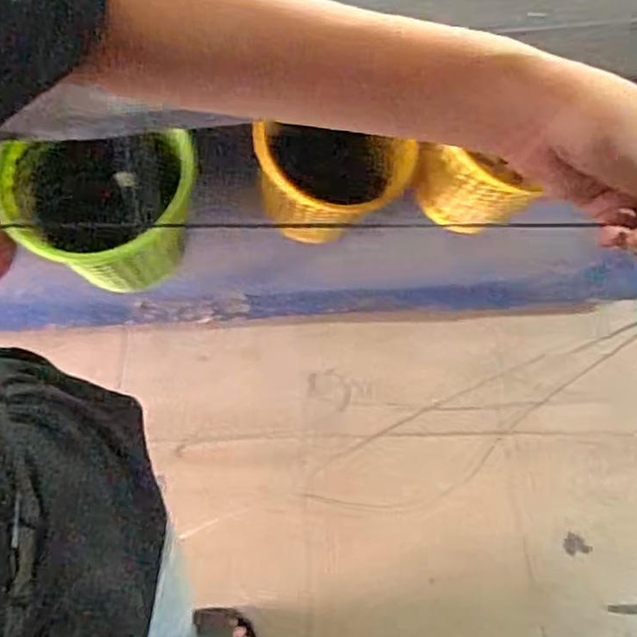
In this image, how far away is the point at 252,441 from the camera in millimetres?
1548

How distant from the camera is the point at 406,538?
4.874 feet

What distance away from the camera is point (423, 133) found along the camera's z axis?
13.08 inches

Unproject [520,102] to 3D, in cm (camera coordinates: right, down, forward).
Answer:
(8.7, -9.4, 29.4)

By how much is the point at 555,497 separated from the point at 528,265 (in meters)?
0.495

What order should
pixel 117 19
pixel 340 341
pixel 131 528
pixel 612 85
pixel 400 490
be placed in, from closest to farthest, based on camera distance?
pixel 612 85 < pixel 117 19 < pixel 131 528 < pixel 400 490 < pixel 340 341

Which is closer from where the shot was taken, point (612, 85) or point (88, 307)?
point (612, 85)

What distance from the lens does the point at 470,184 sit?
88.6 centimetres

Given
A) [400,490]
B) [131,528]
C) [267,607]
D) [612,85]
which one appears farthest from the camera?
[400,490]

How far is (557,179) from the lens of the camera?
1.052ft

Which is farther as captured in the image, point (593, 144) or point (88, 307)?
point (88, 307)

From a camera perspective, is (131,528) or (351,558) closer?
(131,528)

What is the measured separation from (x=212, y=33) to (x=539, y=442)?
1406 mm

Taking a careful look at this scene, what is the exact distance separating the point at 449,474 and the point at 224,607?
0.540 meters

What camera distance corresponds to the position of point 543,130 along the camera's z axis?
296mm

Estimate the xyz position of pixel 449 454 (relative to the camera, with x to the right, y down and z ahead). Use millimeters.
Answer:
(281, 288, 1556)

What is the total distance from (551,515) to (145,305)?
950 millimetres

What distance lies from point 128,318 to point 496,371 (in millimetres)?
844

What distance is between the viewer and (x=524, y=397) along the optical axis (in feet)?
5.254

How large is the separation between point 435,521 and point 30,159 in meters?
1.084

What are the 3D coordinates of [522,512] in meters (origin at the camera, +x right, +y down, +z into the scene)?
(0.418, 0.393, 1.505)

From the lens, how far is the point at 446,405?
62.80 inches

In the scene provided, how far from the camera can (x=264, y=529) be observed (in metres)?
1.456
